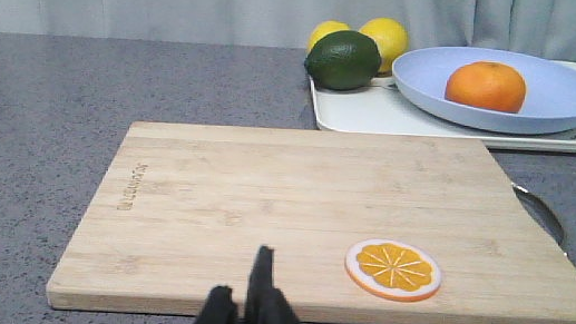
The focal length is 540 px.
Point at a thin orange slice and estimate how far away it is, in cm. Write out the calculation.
Pixel: (394, 268)
Edges: (346, 258), (440, 282)
Size in pixels = √((440 - 346)² + (282 - 258)²) = 97 px
Real size ≈ 5.7 cm
Distance = focal length · real size / size in pixels = 540 · 5.7 / 97 = 31.7 cm
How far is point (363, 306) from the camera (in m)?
0.32
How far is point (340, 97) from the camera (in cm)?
64.0
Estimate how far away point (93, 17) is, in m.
0.79
